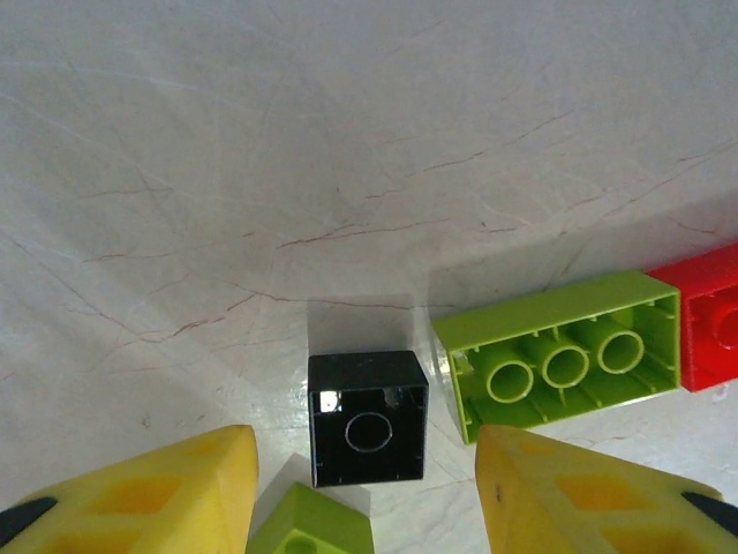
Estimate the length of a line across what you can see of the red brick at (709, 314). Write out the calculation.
Real size ≈ 3.6 cm
Endpoints: (693, 257), (729, 379)
Size in the image = √((729 − 693)² + (379 − 257)²) = 127 px
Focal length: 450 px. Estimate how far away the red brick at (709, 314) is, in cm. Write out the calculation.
Distance = focal length × real size / size in the image = 450 × 3.6 / 127 = 12.8 cm
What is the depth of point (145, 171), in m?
0.118
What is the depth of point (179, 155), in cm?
11.7
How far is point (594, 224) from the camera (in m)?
0.134
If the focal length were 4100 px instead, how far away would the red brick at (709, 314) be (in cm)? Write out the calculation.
Distance = focal length × real size / size in the image = 4100 × 3.6 / 127 = 116.2 cm
